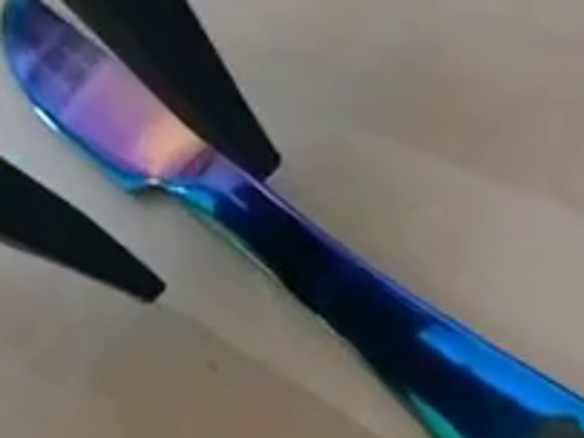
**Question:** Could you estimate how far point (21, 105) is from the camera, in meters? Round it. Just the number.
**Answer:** 0.25

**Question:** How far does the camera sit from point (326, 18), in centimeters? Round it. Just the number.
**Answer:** 21

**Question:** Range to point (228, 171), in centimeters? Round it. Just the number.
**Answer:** 19

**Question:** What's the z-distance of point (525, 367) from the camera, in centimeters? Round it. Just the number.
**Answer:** 13

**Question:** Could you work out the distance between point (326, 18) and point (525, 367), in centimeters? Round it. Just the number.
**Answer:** 10

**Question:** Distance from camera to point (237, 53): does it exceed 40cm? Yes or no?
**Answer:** No.

